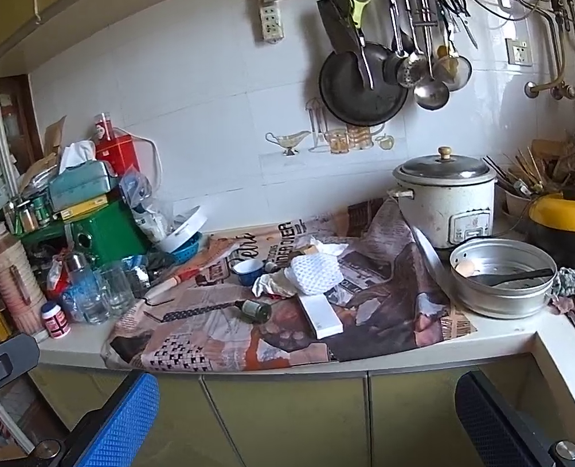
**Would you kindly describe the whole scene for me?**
This is a cluttered kitchen with a light counter above olive-coloured cabinet fronts, partly covered by a dark patterned cloth holding crumpled material and a few small items. Glass jars, containers and a green box are crowded on the left, while a lidded white pot and a metal pan sit on the right. A black pan, ladles and other utensils hang against the white tiled wall, and dark curved parts, probably the gripper's, show at the lower edges.

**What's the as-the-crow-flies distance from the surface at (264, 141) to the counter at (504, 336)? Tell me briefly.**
The counter at (504, 336) lies at a distance from the surface at (264, 141) of about 0.792 metres.

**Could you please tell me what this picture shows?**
It shows a kitchen counter with a patterned cloth and assorted items on it, a large white pot to the right, and pans and utensils hanging on the tiled wall above.

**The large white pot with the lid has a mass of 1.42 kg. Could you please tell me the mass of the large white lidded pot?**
The large white lidded pot has a mass of 1.42 kg.

